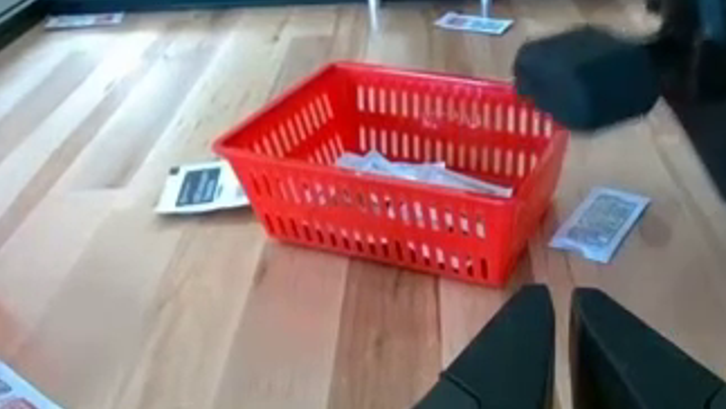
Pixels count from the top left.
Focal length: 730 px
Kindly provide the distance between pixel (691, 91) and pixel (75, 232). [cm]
32.3

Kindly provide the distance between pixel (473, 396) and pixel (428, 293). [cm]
27.1

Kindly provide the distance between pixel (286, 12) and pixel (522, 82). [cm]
47.2

